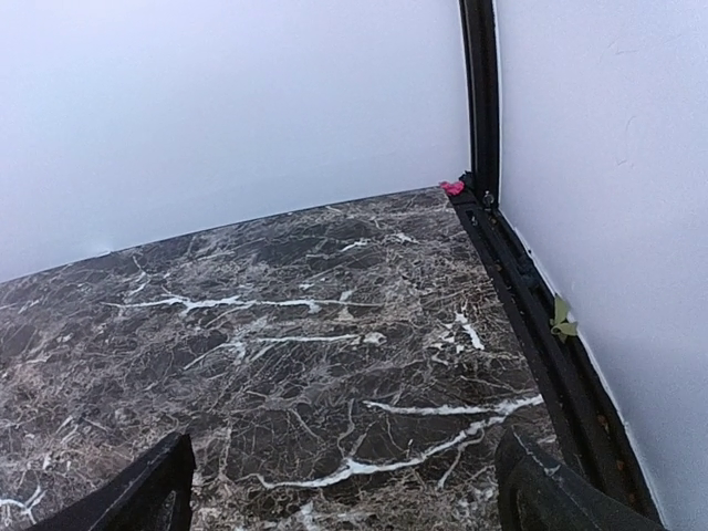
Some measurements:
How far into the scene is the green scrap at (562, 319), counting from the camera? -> 28.6 cm
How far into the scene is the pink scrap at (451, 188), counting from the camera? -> 44.8 cm
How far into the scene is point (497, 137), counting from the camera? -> 41.5 cm
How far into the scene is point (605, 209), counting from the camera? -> 22.9 cm
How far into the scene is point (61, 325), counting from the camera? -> 37.1 cm
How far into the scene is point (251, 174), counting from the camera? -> 46.5 cm
